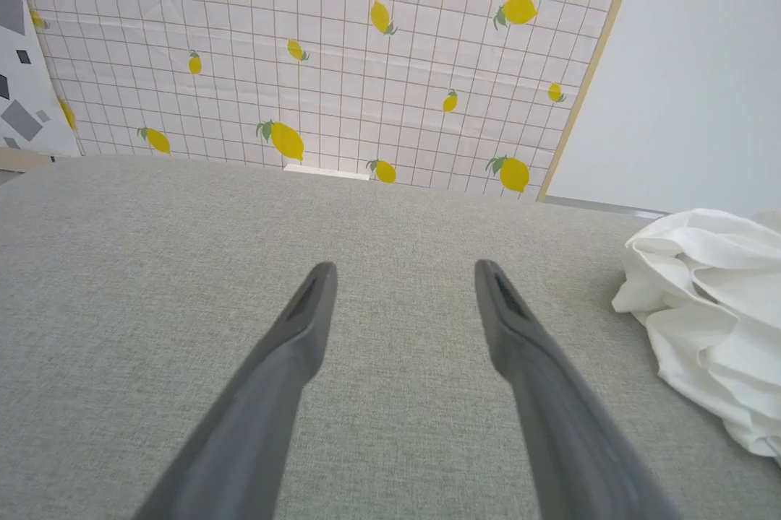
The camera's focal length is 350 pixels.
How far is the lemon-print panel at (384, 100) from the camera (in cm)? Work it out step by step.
Actual span ≈ 125.1 cm
Edge pixels: (62, 100), (575, 100)
Apparent span = 575 − 62 = 513 px
Depth = focal length × actual span ÷ apparent span = 350 × 125.1 ÷ 513 = 85.4 cm
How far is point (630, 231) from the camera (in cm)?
38.9
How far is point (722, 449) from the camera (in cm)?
18.6
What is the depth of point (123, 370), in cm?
18.1
